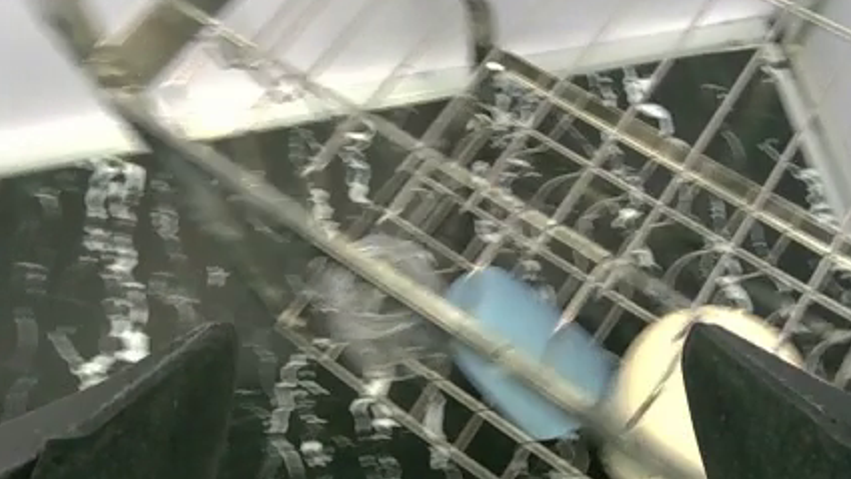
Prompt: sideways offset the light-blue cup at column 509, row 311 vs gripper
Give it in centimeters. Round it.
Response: 3 cm to the right

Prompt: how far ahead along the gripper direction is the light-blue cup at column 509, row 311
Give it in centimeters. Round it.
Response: 20 cm

